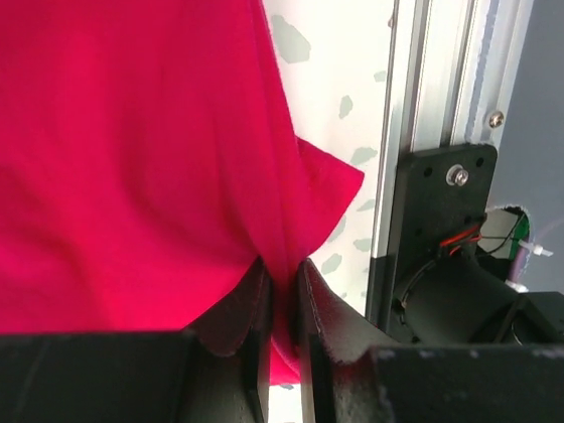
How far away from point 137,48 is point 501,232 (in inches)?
10.92

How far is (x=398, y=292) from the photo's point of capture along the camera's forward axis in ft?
0.854

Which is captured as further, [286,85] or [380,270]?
[380,270]

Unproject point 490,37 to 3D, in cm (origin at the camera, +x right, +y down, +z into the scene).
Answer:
(11.6, -9.6, 21.7)

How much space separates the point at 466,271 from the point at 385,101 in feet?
0.409

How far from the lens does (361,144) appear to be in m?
0.218

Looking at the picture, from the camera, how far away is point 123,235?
15.3 cm

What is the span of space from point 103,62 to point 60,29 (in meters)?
0.017

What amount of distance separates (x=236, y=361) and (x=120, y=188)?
110mm

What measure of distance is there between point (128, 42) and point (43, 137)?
0.046m

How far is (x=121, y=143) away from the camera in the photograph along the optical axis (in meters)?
0.144

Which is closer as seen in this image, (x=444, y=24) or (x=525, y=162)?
(x=444, y=24)

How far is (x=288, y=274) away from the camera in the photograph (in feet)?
0.449

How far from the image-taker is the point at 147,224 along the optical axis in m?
0.151

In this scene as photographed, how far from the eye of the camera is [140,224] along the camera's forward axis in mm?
151

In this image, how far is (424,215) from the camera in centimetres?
25.0

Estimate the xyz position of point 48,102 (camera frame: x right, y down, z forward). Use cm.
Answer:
(-8.1, -3.8, 13.9)

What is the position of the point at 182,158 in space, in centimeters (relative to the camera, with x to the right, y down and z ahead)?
(-3.5, -1.9, 14.0)

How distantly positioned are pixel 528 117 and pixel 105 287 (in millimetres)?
273

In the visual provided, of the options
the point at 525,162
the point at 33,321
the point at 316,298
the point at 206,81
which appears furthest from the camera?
the point at 525,162

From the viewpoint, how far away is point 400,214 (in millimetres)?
242

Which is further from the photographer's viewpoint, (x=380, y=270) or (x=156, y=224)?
(x=380, y=270)

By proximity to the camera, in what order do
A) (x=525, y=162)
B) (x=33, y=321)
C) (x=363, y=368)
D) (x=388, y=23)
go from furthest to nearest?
(x=525, y=162)
(x=388, y=23)
(x=33, y=321)
(x=363, y=368)
